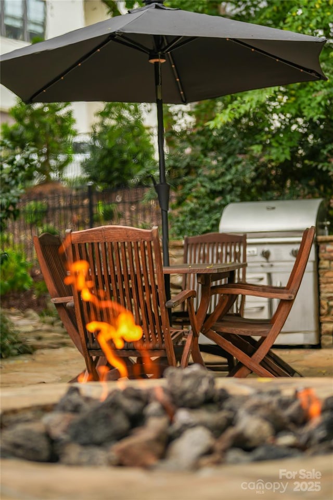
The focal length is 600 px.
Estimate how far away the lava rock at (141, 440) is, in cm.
122.2
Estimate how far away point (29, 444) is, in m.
1.331
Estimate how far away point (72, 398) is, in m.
1.485
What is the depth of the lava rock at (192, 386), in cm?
149.0
